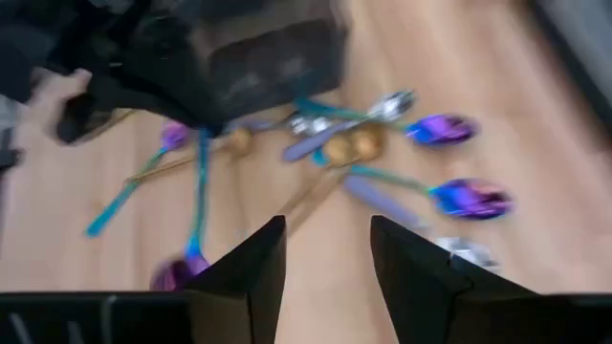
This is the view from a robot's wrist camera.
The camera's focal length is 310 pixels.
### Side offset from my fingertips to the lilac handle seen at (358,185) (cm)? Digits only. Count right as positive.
+4.8

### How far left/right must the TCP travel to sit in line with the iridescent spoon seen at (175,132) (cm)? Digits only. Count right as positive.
-17.4

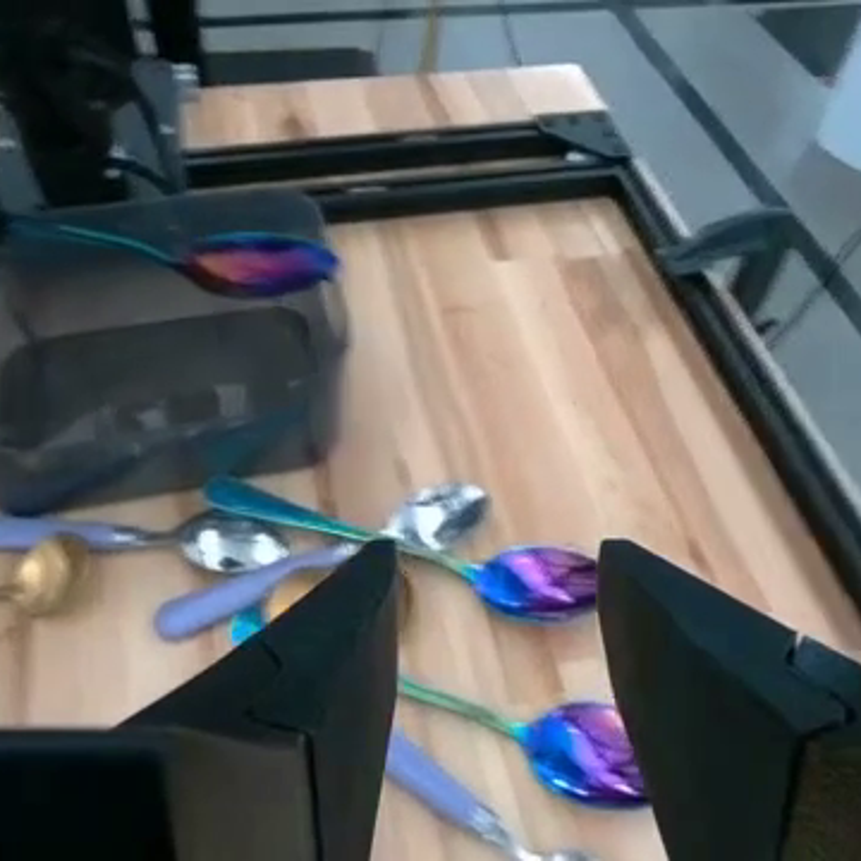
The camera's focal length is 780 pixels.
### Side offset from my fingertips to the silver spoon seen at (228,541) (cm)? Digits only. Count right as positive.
-11.5

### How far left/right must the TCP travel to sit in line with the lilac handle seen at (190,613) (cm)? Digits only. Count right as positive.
-12.7

